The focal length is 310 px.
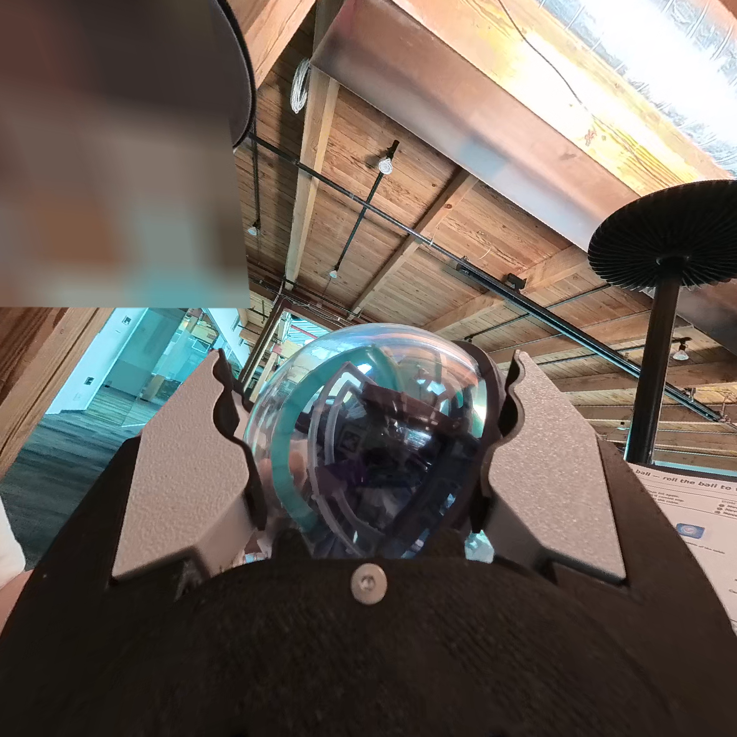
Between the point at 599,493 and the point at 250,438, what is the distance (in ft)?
0.467

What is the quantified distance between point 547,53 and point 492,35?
251mm

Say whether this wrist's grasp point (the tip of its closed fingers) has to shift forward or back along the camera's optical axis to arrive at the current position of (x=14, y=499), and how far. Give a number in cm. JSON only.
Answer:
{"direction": "forward", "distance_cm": 179.6}

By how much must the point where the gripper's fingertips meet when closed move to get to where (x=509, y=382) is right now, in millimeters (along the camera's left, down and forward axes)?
(-54, 20, -34)

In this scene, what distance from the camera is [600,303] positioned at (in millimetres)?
3399

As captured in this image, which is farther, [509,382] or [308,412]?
[308,412]

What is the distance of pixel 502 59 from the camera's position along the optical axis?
4.643 ft

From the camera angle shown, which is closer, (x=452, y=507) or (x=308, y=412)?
(x=452, y=507)

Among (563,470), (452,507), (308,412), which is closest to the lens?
(563,470)

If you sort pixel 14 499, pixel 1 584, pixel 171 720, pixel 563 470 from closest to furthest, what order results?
pixel 171 720 → pixel 563 470 → pixel 1 584 → pixel 14 499

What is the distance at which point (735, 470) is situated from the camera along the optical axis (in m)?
4.921

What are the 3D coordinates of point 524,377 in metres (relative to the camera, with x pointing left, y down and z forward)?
(-0.053, 0.003, 0.105)

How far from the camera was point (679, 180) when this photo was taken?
1.593 meters

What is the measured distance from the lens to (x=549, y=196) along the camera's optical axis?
5.978ft

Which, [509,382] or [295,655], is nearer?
[295,655]

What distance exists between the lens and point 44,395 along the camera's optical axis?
0.766 meters

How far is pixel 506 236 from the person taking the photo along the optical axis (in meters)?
3.050

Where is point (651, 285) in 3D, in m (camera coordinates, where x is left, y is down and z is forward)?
(-0.906, -0.266, 0.989)

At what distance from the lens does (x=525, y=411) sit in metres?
0.090

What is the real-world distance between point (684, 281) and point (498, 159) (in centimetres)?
122.0

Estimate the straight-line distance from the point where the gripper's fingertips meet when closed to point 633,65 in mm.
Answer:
1746

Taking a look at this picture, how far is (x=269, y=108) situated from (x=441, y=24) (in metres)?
1.976

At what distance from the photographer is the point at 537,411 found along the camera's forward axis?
0.297 ft

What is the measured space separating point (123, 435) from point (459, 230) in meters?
5.123

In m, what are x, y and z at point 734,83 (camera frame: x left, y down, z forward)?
(-1.271, -0.988, 1.074)

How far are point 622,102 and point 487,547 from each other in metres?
2.115

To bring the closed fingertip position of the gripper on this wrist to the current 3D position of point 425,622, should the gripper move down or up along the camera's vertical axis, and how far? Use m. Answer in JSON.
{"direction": "down", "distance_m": 0.052}
